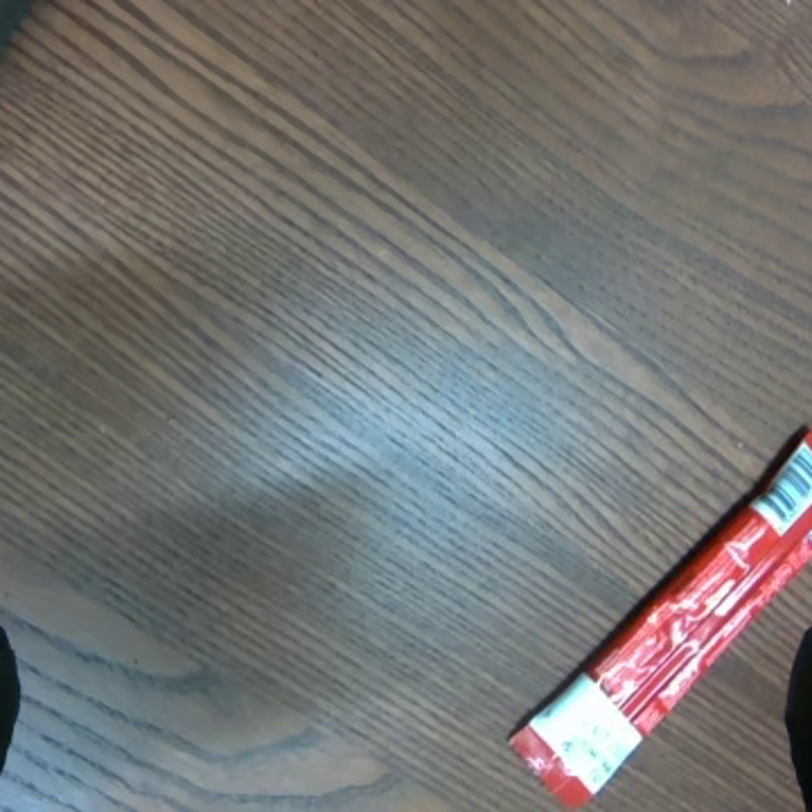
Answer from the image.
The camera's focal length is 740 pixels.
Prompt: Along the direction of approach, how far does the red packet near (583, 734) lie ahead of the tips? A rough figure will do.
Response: About 10 cm

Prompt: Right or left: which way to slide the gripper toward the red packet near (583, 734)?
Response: Right

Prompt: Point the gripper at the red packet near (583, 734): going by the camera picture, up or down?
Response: Down

